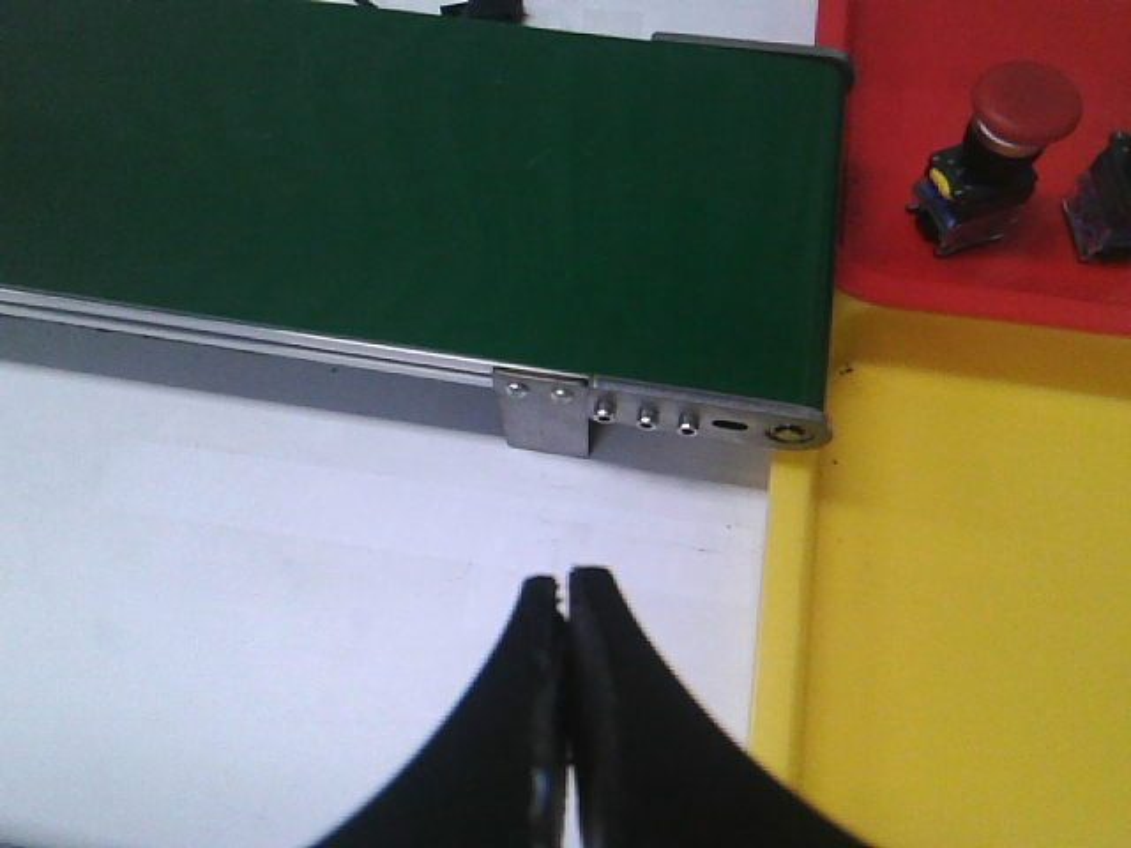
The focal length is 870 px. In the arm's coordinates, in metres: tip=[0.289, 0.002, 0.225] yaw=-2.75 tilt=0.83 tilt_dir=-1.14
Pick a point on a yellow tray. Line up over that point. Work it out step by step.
Yellow tray: at (944, 649)
Spot straight below the gripper: (605, 768)
Error right in the image ≈ 0.121 m
Error up in the image ≈ 0.037 m
Image right, in the arm's axes = (cos(yaw), sin(yaw)) = (cos(-2.75), sin(-2.75)) = (-0.924, -0.382)
Image up, in the arm's axes = (-sin(yaw), cos(yaw)) = (0.382, -0.924)
Move = error right × image right + error up × image up = 0.121 × (-0.924, -0.382) + 0.037 × (0.382, -0.924) = (-0.098, -0.080) m
New position = tip + move = (0.289, 0.002) + (-0.098, -0.080) = (0.191, -0.078) m
Distance to move = √((-0.098)² + (-0.080)²) = 0.127 m
Already lined up (within 0.02 m)? 0.127 ≥ 0.02, so no
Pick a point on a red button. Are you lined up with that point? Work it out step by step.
Red button: at (1027, 101)
Spot straight below the gripper: (605, 768)
Error right in the image ≈ 0.159 m
Error up in the image ≈ 0.211 m
Image right, in the arm's axes = (cos(yaw), sin(yaw)) = (cos(-2.75), sin(-2.75)) = (-0.924, -0.382)
Image up, in the arm's axes = (-sin(yaw), cos(yaw)) = (0.382, -0.924)
Move = error right × image right + error up × image up = 0.159 × (-0.924, -0.382) + 0.211 × (0.382, -0.924) = (-0.066, -0.256) m
New position = tip + move = (0.289, 0.002) + (-0.066, -0.256) = (0.223, -0.254) m
Distance to move = √((-0.066)² + (-0.256)²) = 0.264 m
Lined up (within 0.02 m)? 0.264 ≥ 0.02, so no
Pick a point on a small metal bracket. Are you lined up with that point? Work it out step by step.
Small metal bracket: at (543, 407)
Spot straight below the gripper: (605, 768)
Error right in the image ≈ -0.017 m
Error up in the image ≈ 0.114 m
Image right, in the arm's axes = (cos(yaw), sin(yaw)) = (cos(-2.75), sin(-2.75)) = (-0.924, -0.382)
Image up, in the arm's axes = (-sin(yaw), cos(yaw)) = (0.382, -0.924)
Move = error right × image right + error up × image up = -0.017 × (-0.924, -0.382) + 0.114 × (0.382, -0.924) = (0.059, -0.099) m
New position = tip + move = (0.289, 0.002) + (0.059, -0.099) = (0.348, -0.097) m
Distance to move = √(0.059² + (-0.099)²) = 0.115 m
Lined up (within 0.02 m)? 0.115 ≥ 0.02, so no
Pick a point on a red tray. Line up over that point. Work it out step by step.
Red tray: at (921, 52)
Spot straight below the gripper: (605, 768)
Error right in the image ≈ 0.164 m
Error up in the image ≈ 0.318 m
Image right, in the arm's axes = (cos(yaw), sin(yaw)) = (cos(-2.75), sin(-2.75)) = (-0.924, -0.382)
Image up, in the arm's axes = (-sin(yaw), cos(yaw)) = (0.382, -0.924)
Move = error right × image right + error up × image up = 0.164 × (-0.924, -0.382) + 0.318 × (0.382, -0.924) = (-0.030, -0.356) m
New position = tip + move = (0.289, 0.002) + (-0.030, -0.356) = (0.259, -0.354) m
Distance to move = √((-0.030)² + (-0.356)²) = 0.357 m
Already lined up (within 0.02 m)? 0.357 ≥ 0.02, so no
